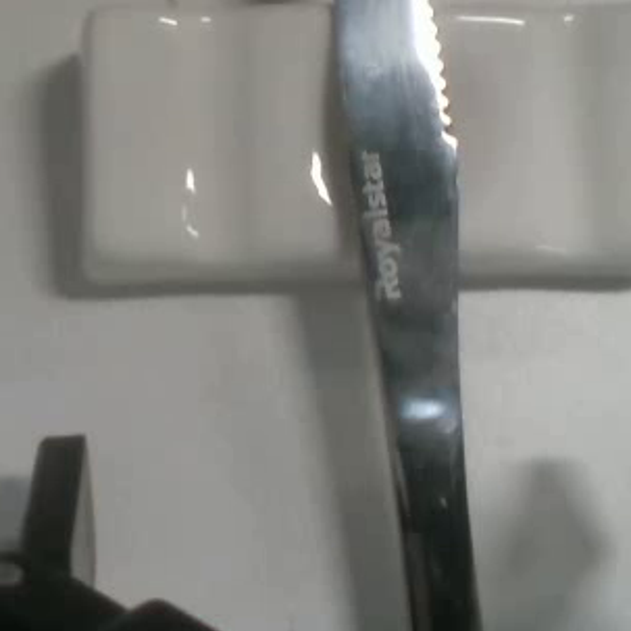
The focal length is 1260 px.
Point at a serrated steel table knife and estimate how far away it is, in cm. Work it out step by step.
Pixel: (388, 55)
Edge pixels: (357, 208), (456, 194)
Size in the image = √((456 − 357)² + (208 − 194)²) = 100 px
Real size ≈ 1.6 cm
Depth = focal length × real size ÷ size in the image = 1260 × 1.6 ÷ 100 = 20.2 cm
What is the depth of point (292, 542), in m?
0.206
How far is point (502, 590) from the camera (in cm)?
20.5
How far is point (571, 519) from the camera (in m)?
0.208
